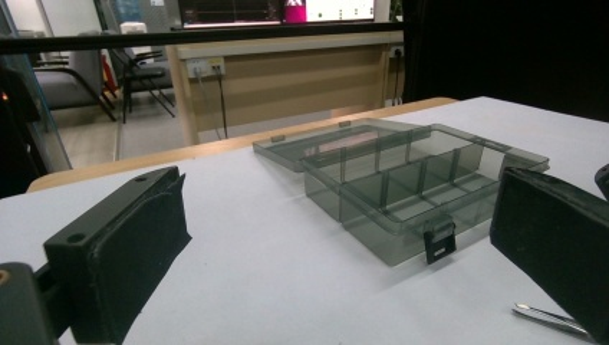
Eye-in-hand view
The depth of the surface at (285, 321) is nineteen centimetres.
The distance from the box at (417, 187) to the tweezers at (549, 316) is fifteen centimetres.
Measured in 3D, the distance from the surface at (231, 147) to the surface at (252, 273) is thirty-three centimetres.
